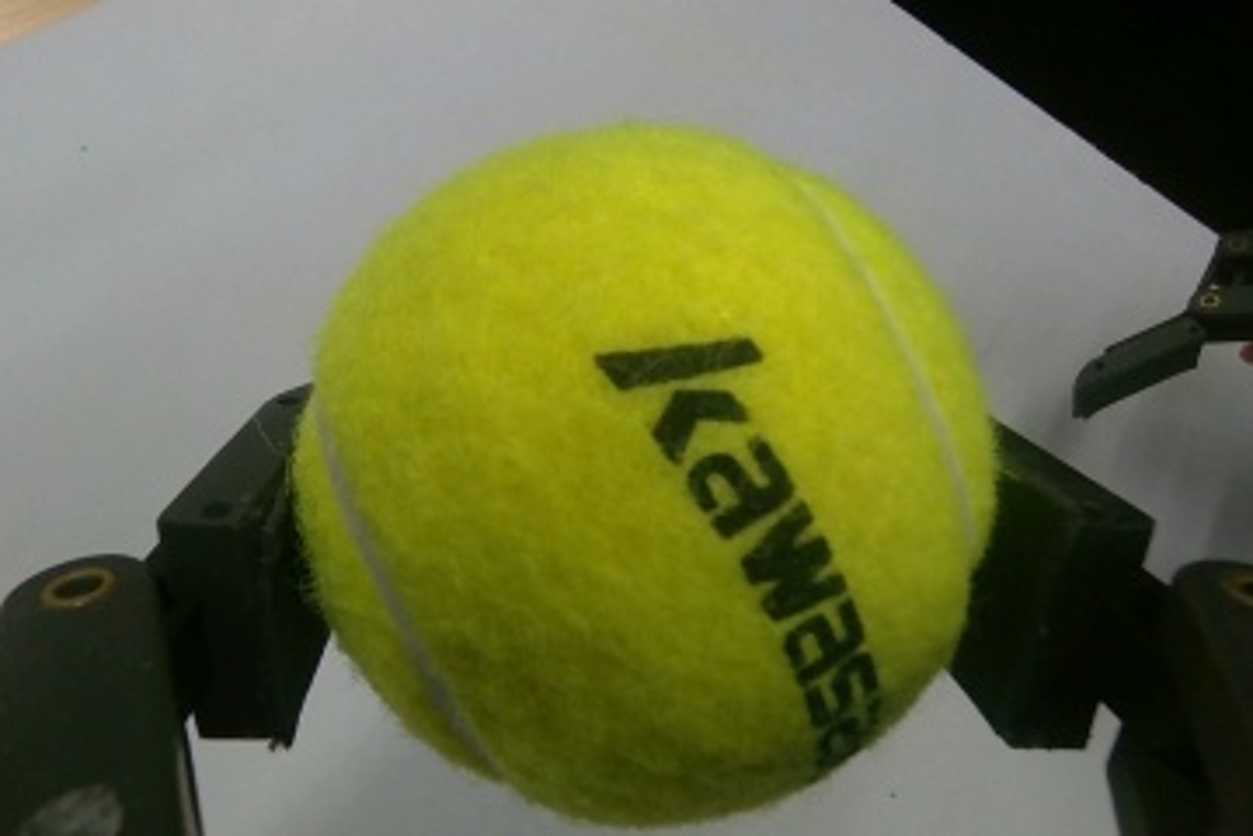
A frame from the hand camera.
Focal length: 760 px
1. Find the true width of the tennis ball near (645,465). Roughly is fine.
5 cm
